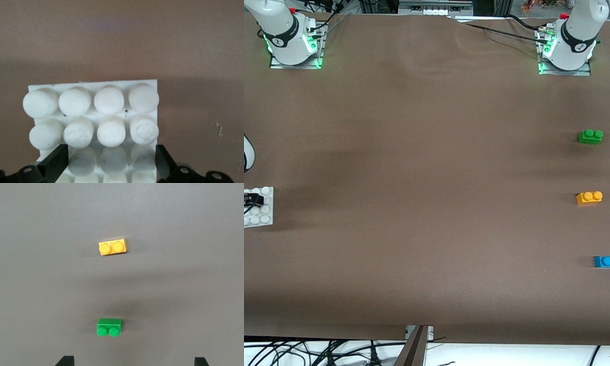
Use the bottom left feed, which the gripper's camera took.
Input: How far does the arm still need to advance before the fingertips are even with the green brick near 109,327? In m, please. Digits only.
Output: 0.366
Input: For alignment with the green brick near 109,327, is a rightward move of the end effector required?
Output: no
